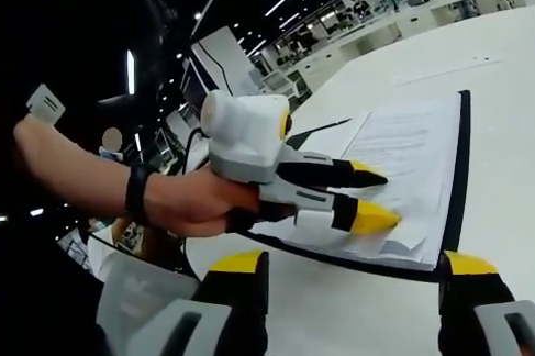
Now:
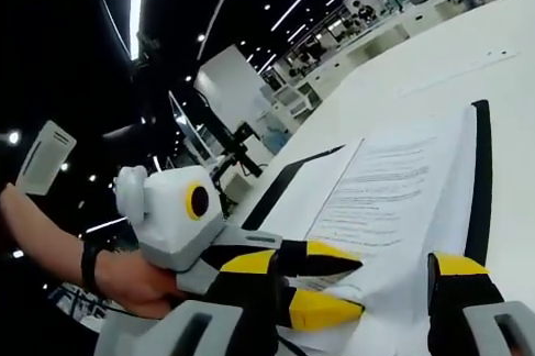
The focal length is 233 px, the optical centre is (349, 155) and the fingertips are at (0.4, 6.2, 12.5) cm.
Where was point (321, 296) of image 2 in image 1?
[369, 204]
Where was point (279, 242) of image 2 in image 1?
[330, 160]
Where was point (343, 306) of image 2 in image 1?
[385, 214]
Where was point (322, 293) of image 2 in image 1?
[369, 202]
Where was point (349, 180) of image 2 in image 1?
[363, 138]
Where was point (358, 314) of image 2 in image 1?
[396, 222]
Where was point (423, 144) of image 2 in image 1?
[421, 115]
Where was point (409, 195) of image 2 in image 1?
[415, 145]
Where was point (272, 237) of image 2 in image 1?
[324, 157]
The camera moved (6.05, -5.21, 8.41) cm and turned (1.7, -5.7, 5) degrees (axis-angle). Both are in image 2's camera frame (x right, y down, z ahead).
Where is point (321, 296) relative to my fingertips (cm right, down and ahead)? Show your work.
Same point in image 1: (369, 204)
Lens distortion: too large to triangulate
Estimated depth ~ 13.5 cm
Right of the camera ~ -1.8 cm
Down from the camera ~ 9.5 cm
Offset = (right, down, depth) - fingertips = (-1.8, 9.5, 13.5) - (0.4, 6.2, 12.5) = (-2.2, 3.3, 1.0) cm
Is that point where the fingertips would close? no
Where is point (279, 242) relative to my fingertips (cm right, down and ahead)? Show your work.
Same point in image 1: (330, 160)
Lens distortion: small
With the camera's turn undone = (330, 160) rotated by (-1.7, 5.7, -5) degrees = (354, 168)
Parallax in x = 354 - 279 = 75 px
Pixels from centre = 354 - 349 = 5 px
Depth = (focal length * move right - pixels from centre * move ahead) / parallax = (233 * 6.05 - 5 * 8.41) / 75 = (1409.65 - 42.05) / 75 = 1367.6 / 75 = 18.2 cm
Right of the camera ~ -6.0 cm
Down from the camera ~ 7.4 cm
Offset = (right, down, depth) - fingertips = (-6.0, 7.4, 18.2) - (0.4, 6.2, 12.5) = (-6.4, 1.2, 5.7) cm
Is that point where the fingertips would close? no
